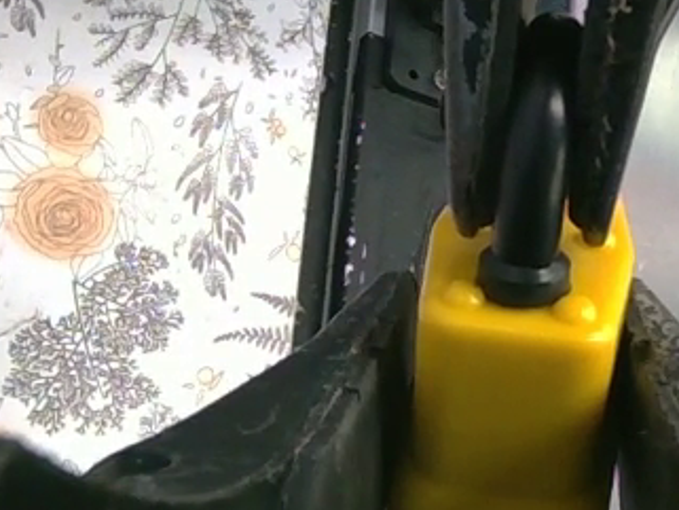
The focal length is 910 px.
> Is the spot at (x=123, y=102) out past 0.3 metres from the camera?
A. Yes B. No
A
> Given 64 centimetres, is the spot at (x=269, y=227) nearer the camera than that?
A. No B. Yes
B
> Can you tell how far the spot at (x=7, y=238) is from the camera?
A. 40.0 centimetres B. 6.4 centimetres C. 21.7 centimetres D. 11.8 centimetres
A
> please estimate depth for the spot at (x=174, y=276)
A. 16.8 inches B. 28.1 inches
A
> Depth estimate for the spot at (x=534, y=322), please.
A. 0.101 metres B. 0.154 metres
A
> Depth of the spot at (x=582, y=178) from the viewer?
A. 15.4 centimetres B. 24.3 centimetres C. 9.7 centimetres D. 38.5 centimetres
C
